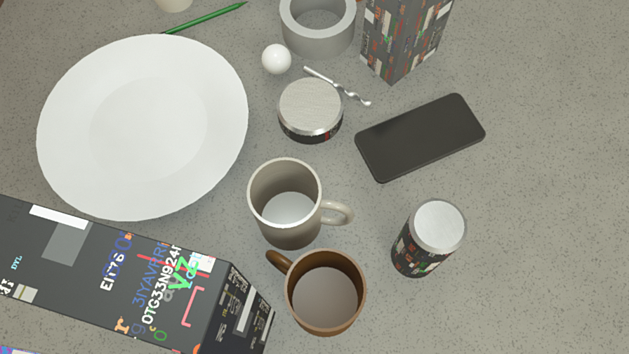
From the viewpoint of this photo, the plate at <142, 127> is 615 mm away.
The straight-line distance between pixel <149, 338> and the ball at <276, 59> is 432 mm.
From the lens, the mug at <290, 203> is about 572 mm away.
Along the camera's viewing axis, the ball at <276, 59> is 613 mm out.
Pixel <149, 338> has a depth from the camera of 258 mm.
Between pixel <50, 27> and pixel <34, 199>, the greater distance from the camera belongs to pixel <50, 27>.
The estimated distance from the mug at <290, 203> to the plate at <142, 127> is 223 mm.
